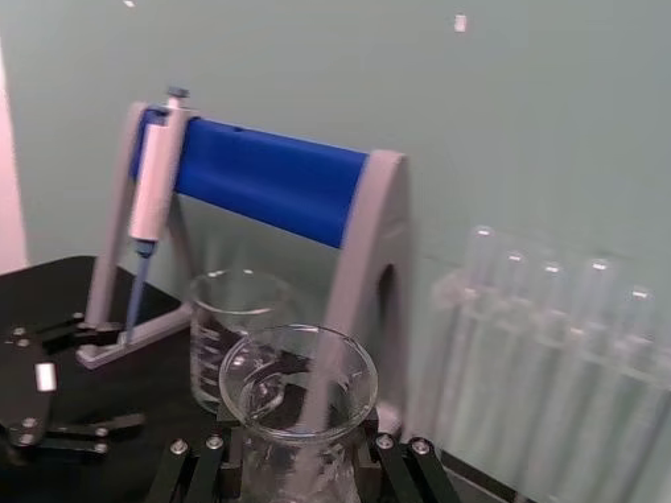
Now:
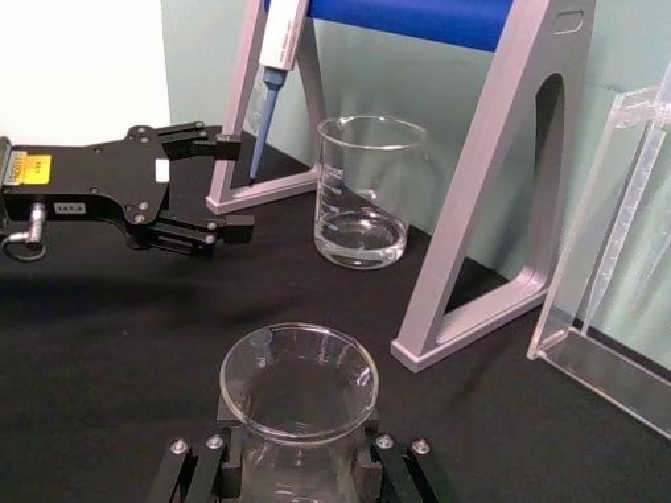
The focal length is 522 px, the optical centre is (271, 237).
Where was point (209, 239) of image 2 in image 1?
[100, 448]
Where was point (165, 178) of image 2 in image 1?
[50, 386]
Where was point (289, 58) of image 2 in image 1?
[160, 230]
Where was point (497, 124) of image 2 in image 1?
[349, 312]
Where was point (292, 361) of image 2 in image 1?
out of view
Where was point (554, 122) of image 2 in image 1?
[391, 293]
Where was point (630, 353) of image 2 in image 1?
[468, 469]
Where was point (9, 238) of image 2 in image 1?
out of view
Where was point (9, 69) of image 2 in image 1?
out of view
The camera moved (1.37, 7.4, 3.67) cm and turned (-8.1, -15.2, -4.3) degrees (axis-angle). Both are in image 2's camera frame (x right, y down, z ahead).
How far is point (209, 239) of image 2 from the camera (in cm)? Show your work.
Match in image 1: (100, 448)
Lens distortion: small
With the camera's turn undone = (100, 448) rotated by (8.1, 15.2, 4.3) degrees = (237, 351)
Parallax in y = 351 - 239 = 112 px
Pixels from centre = 351 - 237 = 114 px
Depth = (focal length * move down - pixels from centre * move ahead) / parallax = (522 * 7.4 - 114 * 3.67) / 112 = (3862.8 - 418.38) / 112 = 3444.42 / 112 = 30.8 cm
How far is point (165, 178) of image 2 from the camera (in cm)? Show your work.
Match in image 1: (50, 386)
Lens distortion: small
With the camera's turn undone = (50, 386) rotated by (8.1, 15.2, 4.3) degrees = (197, 291)
Parallax in y = 291 - 178 = 113 px
Pixels from centre = 291 - 237 = 54 px
Depth = (focal length * move down - pixels from centre * move ahead) / parallax = (522 * 7.4 - 54 * 3.67) / 113 = (3862.8 - 198.18) / 113 = 3664.62 / 113 = 32.4 cm
